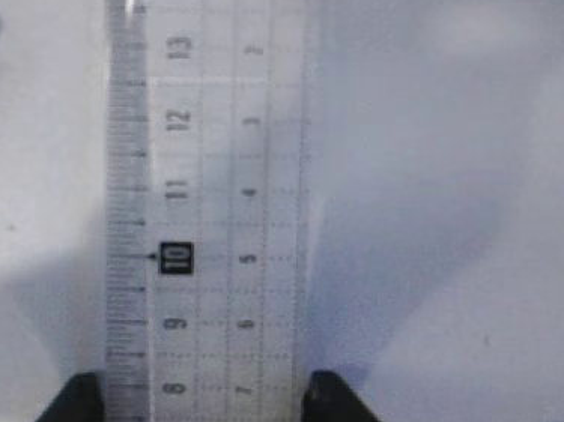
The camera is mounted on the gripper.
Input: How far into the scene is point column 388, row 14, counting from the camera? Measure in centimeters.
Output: Its depth is about 11.1 centimeters.
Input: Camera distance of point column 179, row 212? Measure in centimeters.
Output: I'd estimate 11.0 centimeters.
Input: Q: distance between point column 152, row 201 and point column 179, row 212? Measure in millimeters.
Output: Roughly 4 millimeters.
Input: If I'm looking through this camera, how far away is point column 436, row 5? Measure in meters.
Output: Approximately 0.112 meters.
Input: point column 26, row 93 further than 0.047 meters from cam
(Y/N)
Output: Y.
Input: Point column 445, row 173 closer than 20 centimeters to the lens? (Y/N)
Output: Y.
